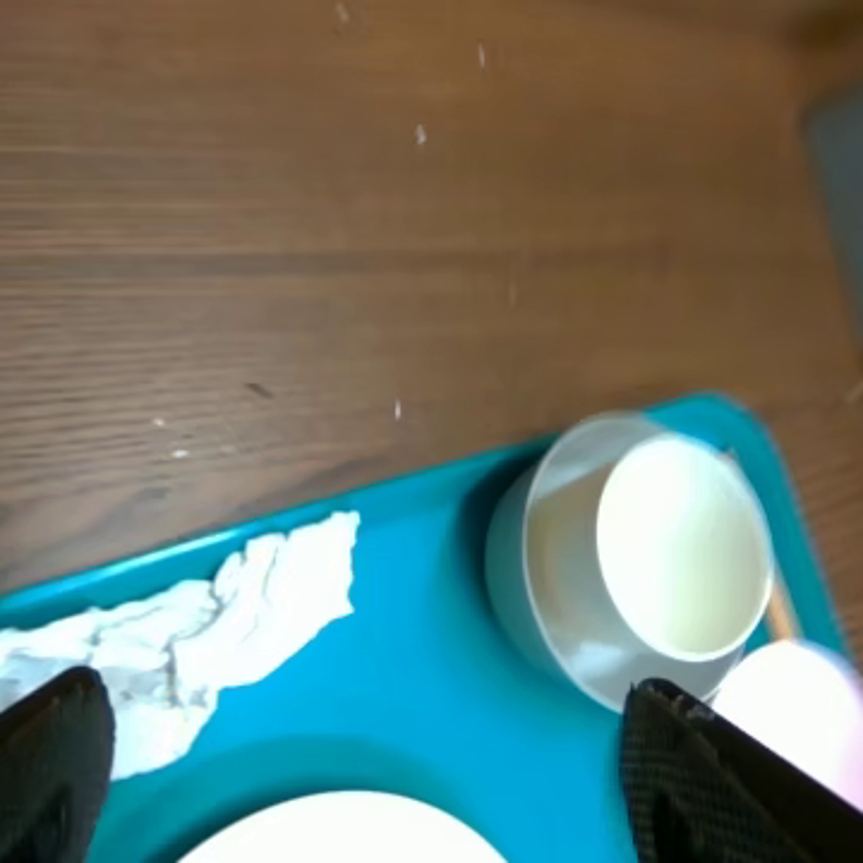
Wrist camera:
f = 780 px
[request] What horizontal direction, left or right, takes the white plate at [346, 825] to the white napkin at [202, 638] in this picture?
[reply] left
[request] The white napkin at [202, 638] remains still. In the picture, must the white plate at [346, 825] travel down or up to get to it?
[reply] up
